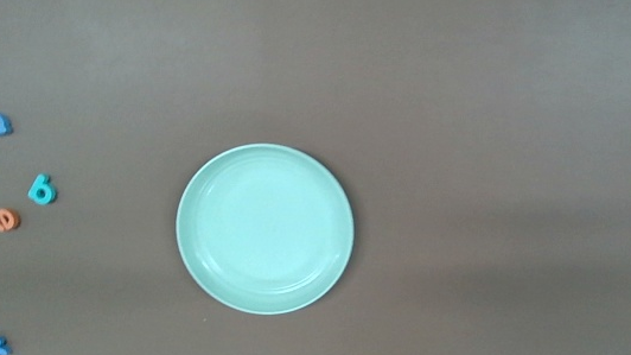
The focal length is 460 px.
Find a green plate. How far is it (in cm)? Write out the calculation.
Pixel: (265, 227)
Opposite edges: (176, 229), (354, 229)
Size in pixels = 354 - 176 = 178 px
Actual size ≈ 20.1 cm
Distance = focal length · actual size / size in pixels = 460 · 20.1 / 178 = 51.9 cm
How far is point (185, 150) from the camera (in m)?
0.522
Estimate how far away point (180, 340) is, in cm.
57.4
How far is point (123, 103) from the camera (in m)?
0.511
